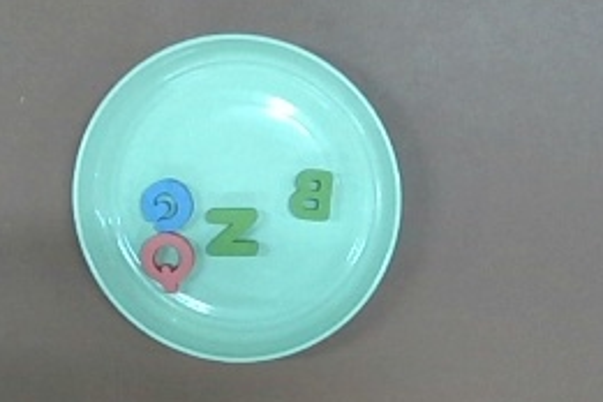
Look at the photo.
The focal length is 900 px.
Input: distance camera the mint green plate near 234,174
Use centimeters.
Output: roughly 55.6 cm
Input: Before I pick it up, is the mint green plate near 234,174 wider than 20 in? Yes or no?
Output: no
